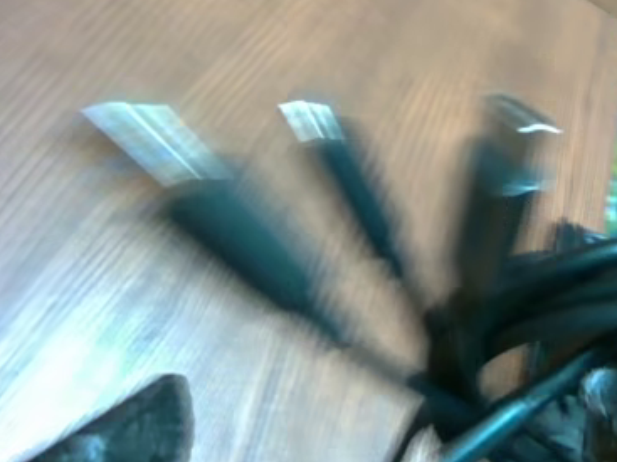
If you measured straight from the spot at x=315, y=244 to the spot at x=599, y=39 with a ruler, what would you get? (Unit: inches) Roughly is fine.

21 inches

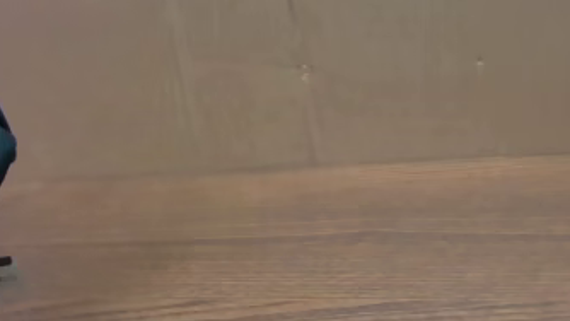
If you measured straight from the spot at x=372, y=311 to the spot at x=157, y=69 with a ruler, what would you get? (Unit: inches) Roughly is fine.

16 inches

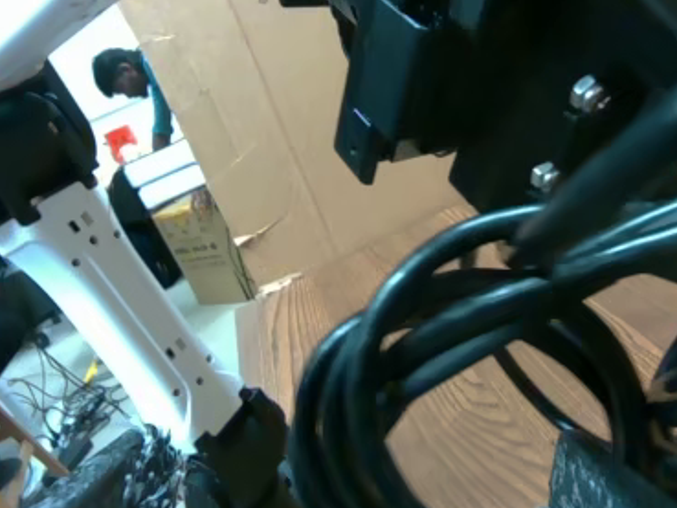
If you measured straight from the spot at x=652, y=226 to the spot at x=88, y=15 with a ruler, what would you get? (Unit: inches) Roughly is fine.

11 inches

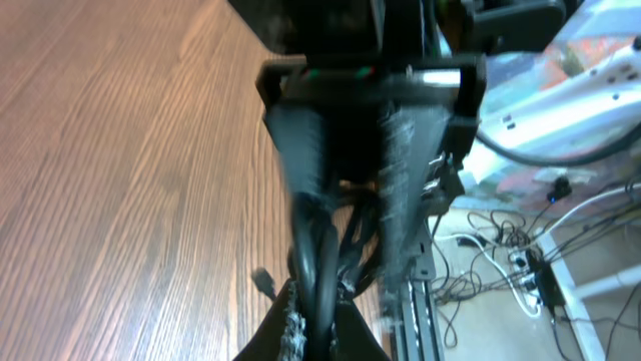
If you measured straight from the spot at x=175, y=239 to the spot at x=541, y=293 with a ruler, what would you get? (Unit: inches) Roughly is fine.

62 inches

